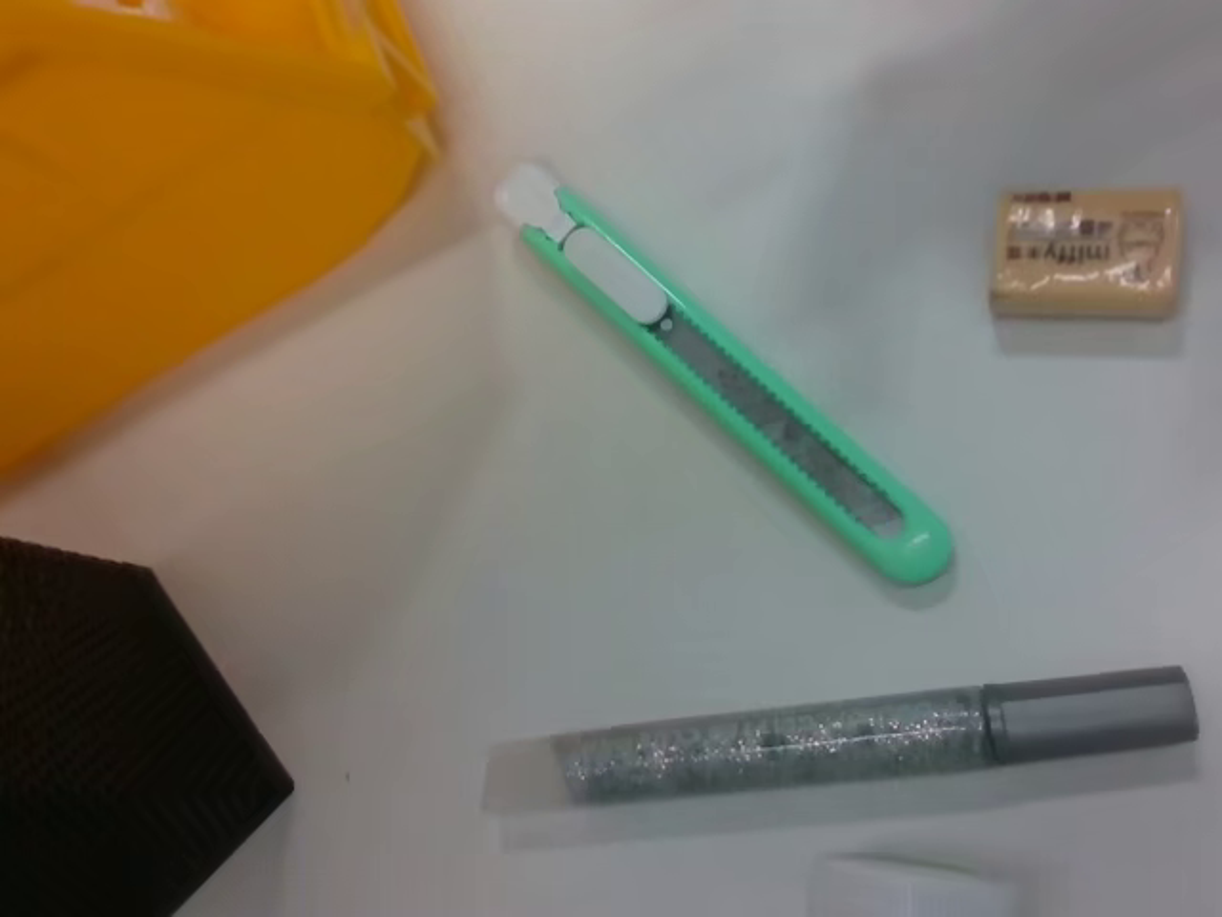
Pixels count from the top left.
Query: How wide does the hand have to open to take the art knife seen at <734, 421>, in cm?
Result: I'd put it at 1.5 centimeters.
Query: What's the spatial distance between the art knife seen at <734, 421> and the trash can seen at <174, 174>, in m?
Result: Looks like 0.123 meters.
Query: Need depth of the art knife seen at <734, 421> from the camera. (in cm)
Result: I'd estimate 23.6 centimeters.
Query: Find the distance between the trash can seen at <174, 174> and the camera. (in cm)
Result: I'd estimate 23.5 centimeters.
